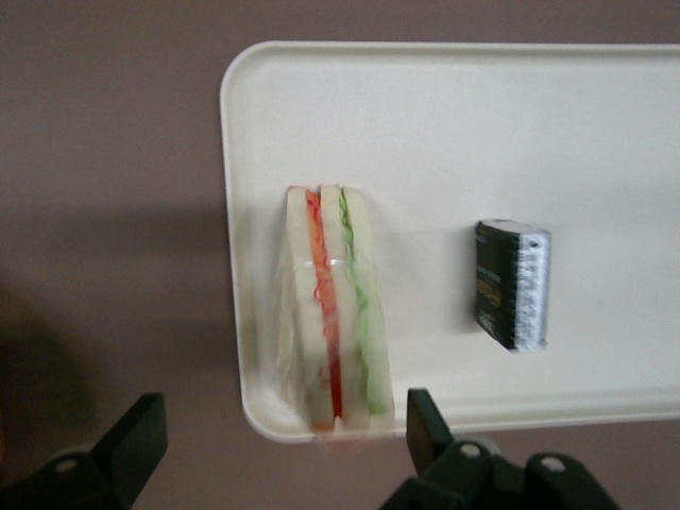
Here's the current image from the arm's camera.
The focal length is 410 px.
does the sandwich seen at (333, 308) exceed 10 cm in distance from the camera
yes

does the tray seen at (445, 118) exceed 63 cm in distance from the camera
no

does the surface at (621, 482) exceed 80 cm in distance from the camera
no

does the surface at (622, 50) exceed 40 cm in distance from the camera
no

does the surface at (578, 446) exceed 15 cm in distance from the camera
yes

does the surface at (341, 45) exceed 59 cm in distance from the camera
no

